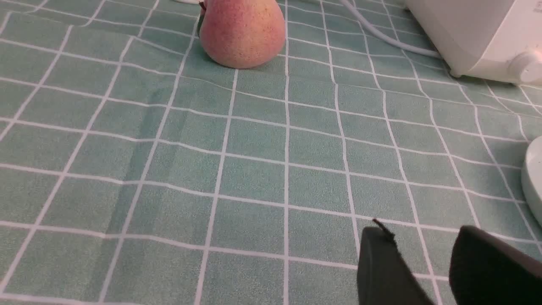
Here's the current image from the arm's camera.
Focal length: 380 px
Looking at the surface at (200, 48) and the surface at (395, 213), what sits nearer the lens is the surface at (395, 213).
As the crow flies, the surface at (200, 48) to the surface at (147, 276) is 22.4 centimeters.
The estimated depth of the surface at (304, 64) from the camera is 37.3 centimeters.
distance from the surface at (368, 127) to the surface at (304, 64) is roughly 9.4 centimeters
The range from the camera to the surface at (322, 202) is 26.0 centimeters.
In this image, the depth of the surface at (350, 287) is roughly 22.1 centimeters.
